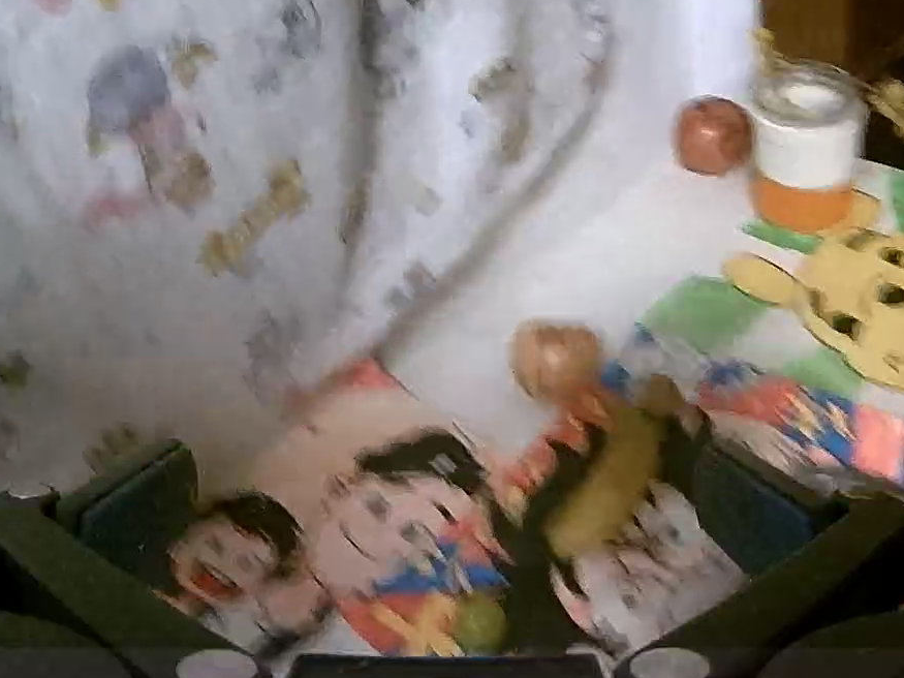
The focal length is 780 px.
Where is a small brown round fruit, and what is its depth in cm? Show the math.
Position in the image: (714, 128)
Edges: (713, 97), (713, 175)
Size in the image = 175 - 97 = 78 px
True size ≈ 6.2 cm
Depth = focal length × true size / size in the image = 780 × 6.2 / 78 = 62.0 cm
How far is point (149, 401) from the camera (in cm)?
37.2
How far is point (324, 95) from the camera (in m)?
0.38
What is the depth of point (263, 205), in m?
0.38
